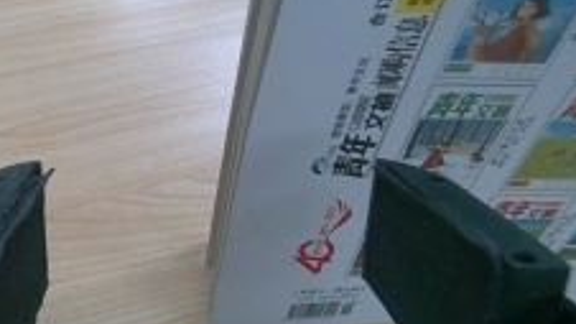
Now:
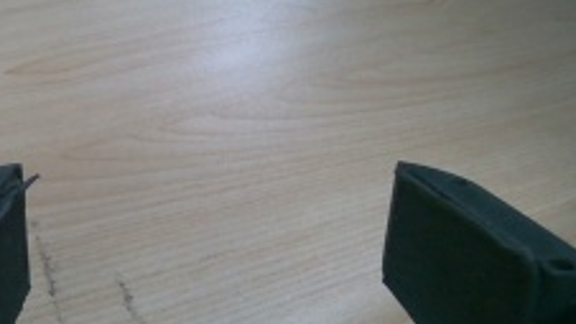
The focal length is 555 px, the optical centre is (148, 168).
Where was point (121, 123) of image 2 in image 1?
[102, 186]
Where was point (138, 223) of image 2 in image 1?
[113, 284]
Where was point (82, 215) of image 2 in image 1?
[61, 275]
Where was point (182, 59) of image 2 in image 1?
[163, 124]
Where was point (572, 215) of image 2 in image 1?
hidden
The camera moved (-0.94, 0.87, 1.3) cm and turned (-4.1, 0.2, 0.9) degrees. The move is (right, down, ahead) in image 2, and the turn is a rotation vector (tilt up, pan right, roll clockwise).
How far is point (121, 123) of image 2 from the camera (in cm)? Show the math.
Same point in image 1: (102, 186)
Lens distortion: small
Corrected for the turn = (102, 186) rotated by (4.1, -0.2, -0.9) degrees = (100, 147)
Disparity in y = 147 - 123 = 24 px
Pixels from centre = 147 - 168 = -21 px
Depth = (focal length × move down - pixels from centre × move ahead) / disparity = (555 × 0.87 - (-21) × 1.3) / 24 = (482.85 - (-27.3)) / 24 = 510.15 / 24 = 21.3 cm
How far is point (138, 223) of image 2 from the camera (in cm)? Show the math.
Same point in image 1: (113, 284)
Lens distortion: small
Corrected for the turn = (113, 284) rotated by (4.1, -0.2, -0.9) degrees = (113, 244)
Disparity in x = 113 - 138 = -25 px
Pixels from centre = 113 - 148 = -35 px
Depth = (focal length × move right - pixels from centre × move ahead) / disparity = (555 × (-0.94) - (-35) × 1.3) / (-25) = (-521.7 - (-45.5)) / (-25) = -476.2 / (-25) = 19.0 cm
